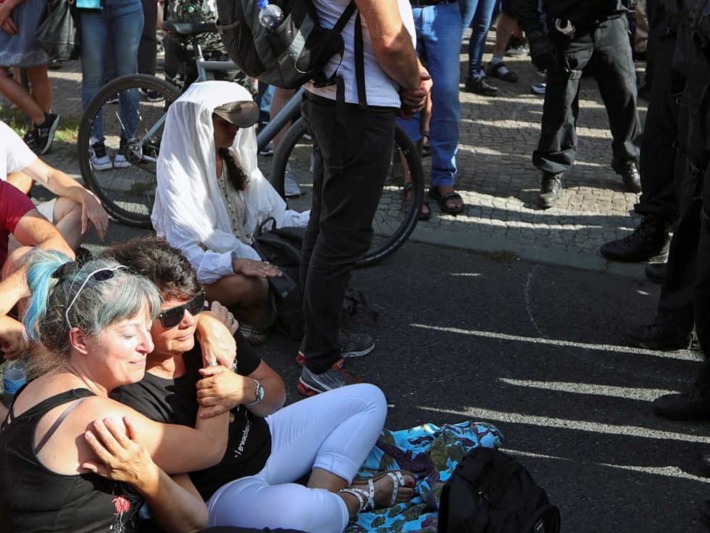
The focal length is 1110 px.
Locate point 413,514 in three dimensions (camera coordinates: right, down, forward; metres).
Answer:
(0.19, 0.79, 3.53)

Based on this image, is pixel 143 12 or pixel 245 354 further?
pixel 143 12

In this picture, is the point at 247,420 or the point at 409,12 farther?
the point at 409,12

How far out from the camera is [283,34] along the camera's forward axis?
391cm

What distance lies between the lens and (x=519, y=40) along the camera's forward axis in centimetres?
1031

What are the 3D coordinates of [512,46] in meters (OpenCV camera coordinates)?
(1.49, -2.06, 10.34)

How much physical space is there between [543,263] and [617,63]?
1.29 metres

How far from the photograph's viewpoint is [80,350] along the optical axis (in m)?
2.85

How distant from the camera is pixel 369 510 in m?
3.55

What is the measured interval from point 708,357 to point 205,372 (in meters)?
2.01

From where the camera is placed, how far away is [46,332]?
9.54ft

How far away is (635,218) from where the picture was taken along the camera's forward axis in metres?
6.33

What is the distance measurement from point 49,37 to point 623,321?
4283 millimetres

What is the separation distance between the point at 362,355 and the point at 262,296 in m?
0.50

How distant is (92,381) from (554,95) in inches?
159

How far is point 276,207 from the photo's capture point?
5347mm

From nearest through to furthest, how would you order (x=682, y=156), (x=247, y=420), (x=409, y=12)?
(x=247, y=420)
(x=409, y=12)
(x=682, y=156)

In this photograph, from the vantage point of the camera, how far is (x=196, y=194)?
4962 millimetres

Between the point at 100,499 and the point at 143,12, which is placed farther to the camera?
the point at 143,12

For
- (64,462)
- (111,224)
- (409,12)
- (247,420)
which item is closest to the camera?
(64,462)

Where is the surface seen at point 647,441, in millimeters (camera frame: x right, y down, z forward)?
(1101, 657, 4058)

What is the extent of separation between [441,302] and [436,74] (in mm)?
1763

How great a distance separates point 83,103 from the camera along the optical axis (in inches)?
314
